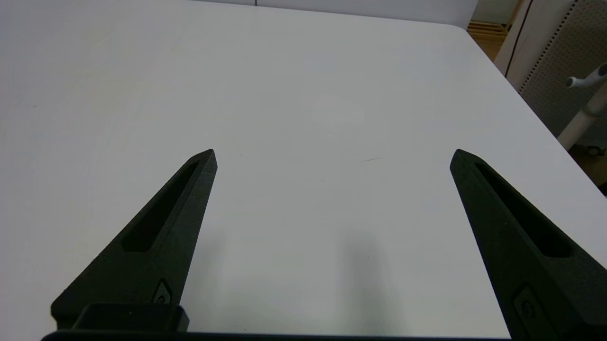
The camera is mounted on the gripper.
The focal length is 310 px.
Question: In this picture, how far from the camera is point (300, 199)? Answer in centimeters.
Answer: roughly 25 cm

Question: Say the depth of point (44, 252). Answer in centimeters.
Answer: roughly 21 cm

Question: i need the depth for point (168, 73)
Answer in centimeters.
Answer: roughly 37 cm

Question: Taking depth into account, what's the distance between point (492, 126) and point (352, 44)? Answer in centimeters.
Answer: roughly 23 cm

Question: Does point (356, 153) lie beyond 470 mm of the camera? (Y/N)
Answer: N

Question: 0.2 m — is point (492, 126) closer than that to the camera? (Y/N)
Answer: N

